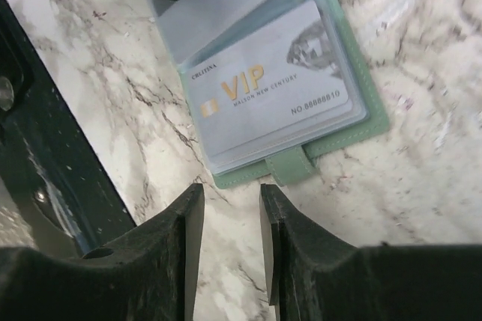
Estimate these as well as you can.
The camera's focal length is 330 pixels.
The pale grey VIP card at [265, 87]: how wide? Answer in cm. 6.0 centimetres
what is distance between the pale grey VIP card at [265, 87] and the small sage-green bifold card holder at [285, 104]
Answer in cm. 1.5 centimetres
